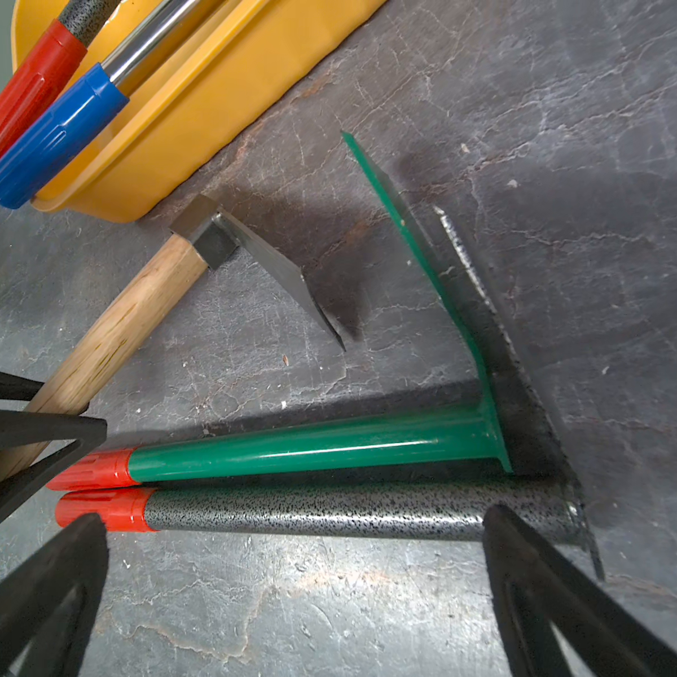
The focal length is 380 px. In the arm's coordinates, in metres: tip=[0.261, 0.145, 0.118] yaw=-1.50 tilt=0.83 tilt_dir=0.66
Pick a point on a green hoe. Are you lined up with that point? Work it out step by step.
Green hoe: pixel (303, 447)
Spot straight below the gripper: (391, 488)
Error right in the image ≈ -0.045 m
Error up in the image ≈ 0.014 m
Image right, in the arm's axes = (cos(yaw), sin(yaw)) = (cos(-1.50), sin(-1.50)) = (0.071, -0.997)
Image up, in the arm's axes = (-sin(yaw), cos(yaw)) = (0.997, 0.071)
Move = error right × image right + error up × image up = -0.045 × (0.071, -0.997) + 0.014 × (0.997, 0.071) = (0.011, 0.046) m
Target = tip + move = (0.261, 0.145) + (0.011, 0.046) = (0.272, 0.191) m
Length of the move = √(0.011² + 0.046²) = 0.047 m
Lined up (within 0.02 m)? 0.047 ≥ 0.02, so no
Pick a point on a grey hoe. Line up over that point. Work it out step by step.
Grey hoe: pixel (344, 506)
Spot straight below the gripper: (391, 488)
Error right in the image ≈ -0.022 m
Error up in the image ≈ -0.008 m
Image right, in the arm's axes = (cos(yaw), sin(yaw)) = (cos(-1.50), sin(-1.50)) = (0.071, -0.997)
Image up, in the arm's axes = (-sin(yaw), cos(yaw)) = (0.997, 0.071)
Move = error right × image right + error up × image up = -0.022 × (0.071, -0.997) + (-0.008) × (0.997, 0.071) = (-0.010, 0.021) m
Target = tip + move = (0.261, 0.145) + (-0.010, 0.021) = (0.251, 0.166) m
Length of the move = √((-0.010)² + 0.021²) = 0.023 m
Lined up to begin with (within 0.02 m)? 0.023 ≥ 0.02, so no
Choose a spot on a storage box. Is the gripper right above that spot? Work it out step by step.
Storage box: pixel (180, 128)
Spot straight below the gripper: (391, 488)
Error right in the image ≈ -0.114 m
Error up in the image ≈ 0.189 m
Image right, in the arm's axes = (cos(yaw), sin(yaw)) = (cos(-1.50), sin(-1.50)) = (0.071, -0.997)
Image up, in the arm's axes = (-sin(yaw), cos(yaw)) = (0.997, 0.071)
Move = error right × image right + error up × image up = -0.114 × (0.071, -0.997) + 0.189 × (0.997, 0.071) = (0.180, 0.127) m
Target = tip + move = (0.261, 0.145) + (0.180, 0.127) = (0.441, 0.272) m
Length of the move = √(0.180² + 0.127²) = 0.220 m
Lined up (within 0.02 m)? 0.220 ≥ 0.02, so no
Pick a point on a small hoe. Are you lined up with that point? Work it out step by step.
Small hoe: pixel (132, 316)
Spot straight below the gripper: (391, 488)
Error right in the image ≈ -0.139 m
Error up in the image ≈ 0.080 m
Image right, in the arm's axes = (cos(yaw), sin(yaw)) = (cos(-1.50), sin(-1.50)) = (0.071, -0.997)
Image up, in the arm's axes = (-sin(yaw), cos(yaw)) = (0.997, 0.071)
Move = error right × image right + error up × image up = -0.139 × (0.071, -0.997) + 0.080 × (0.997, 0.071) = (0.070, 0.144) m
Target = tip + move = (0.261, 0.145) + (0.070, 0.144) = (0.331, 0.289) m
Length of the move = √(0.070² + 0.144²) = 0.160 m
Lined up (within 0.02 m)? 0.160 ≥ 0.02, so no
